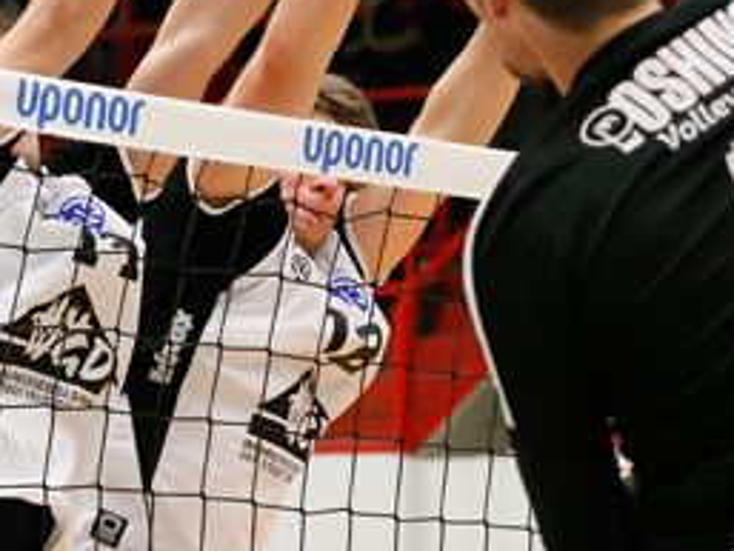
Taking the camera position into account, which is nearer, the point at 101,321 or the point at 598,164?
the point at 598,164

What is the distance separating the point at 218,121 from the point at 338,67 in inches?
424

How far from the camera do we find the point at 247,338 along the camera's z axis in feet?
17.2

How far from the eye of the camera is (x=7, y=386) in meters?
4.64

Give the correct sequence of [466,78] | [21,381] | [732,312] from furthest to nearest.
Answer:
[466,78]
[21,381]
[732,312]

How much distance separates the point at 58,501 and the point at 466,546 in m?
7.82

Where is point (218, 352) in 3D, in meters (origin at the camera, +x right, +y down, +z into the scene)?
(-0.26, 0.14, 5.20)

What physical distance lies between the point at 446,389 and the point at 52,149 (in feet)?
27.4

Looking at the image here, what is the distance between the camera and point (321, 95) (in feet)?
18.8

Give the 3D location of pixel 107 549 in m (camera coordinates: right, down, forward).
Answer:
(-0.45, 0.47, 5.08)

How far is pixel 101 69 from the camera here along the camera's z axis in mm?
15527

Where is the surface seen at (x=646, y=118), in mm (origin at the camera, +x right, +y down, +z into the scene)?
(296, -166, 3144)

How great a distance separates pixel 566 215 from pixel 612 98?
15cm

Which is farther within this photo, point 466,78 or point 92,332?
point 466,78

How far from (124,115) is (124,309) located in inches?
13.1

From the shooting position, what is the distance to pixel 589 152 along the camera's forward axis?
124 inches

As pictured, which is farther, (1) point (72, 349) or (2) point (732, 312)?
(1) point (72, 349)

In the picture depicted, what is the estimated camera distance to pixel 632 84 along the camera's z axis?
124 inches

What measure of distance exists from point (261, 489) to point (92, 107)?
2.83ft

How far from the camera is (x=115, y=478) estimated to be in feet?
16.9

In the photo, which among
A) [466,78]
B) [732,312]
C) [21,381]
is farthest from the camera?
[466,78]

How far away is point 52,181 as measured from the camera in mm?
4793

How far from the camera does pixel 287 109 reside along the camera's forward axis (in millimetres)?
5450
